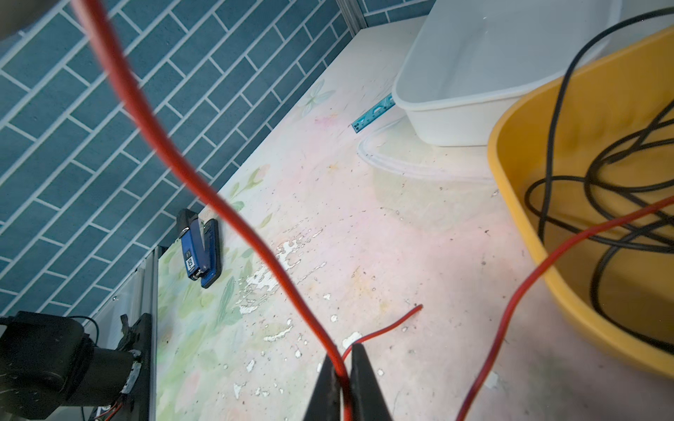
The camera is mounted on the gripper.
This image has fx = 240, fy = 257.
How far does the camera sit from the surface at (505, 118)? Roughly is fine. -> From the lens, the surface at (505, 118) is about 16 cm away.
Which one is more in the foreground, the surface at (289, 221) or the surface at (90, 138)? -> In this photo, of the surface at (289, 221) and the surface at (90, 138), the one closer to the camera is the surface at (289, 221).
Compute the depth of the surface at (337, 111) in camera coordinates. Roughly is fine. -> In camera coordinates, the surface at (337, 111) has a depth of 44 cm.
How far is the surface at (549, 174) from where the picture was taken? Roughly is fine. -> From where the picture was taken, the surface at (549, 174) is about 14 cm away.
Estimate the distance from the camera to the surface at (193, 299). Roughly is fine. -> The distance from the camera to the surface at (193, 299) comes out to 38 cm.
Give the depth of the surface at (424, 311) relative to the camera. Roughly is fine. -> The camera is separated from the surface at (424, 311) by 19 cm.
